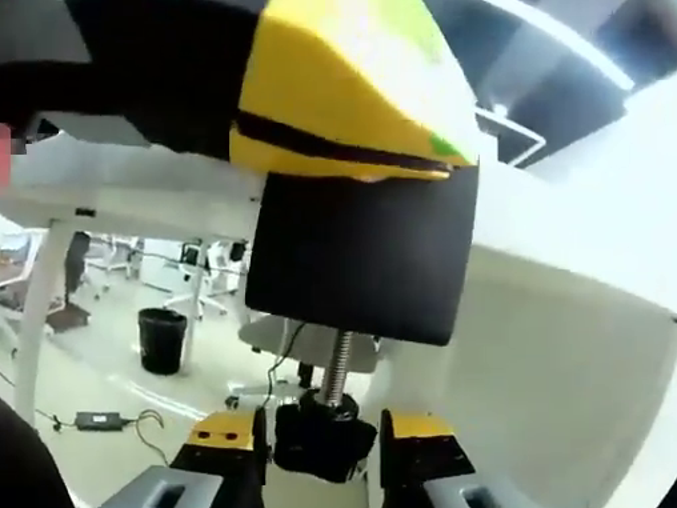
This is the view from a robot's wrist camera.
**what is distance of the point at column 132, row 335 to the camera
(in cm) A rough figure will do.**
129 centimetres.

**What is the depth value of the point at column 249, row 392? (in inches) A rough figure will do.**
43 inches.

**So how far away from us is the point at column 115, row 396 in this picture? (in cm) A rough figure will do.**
73 centimetres.

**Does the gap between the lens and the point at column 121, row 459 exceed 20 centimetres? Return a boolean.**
True

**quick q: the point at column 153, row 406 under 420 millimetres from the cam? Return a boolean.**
False

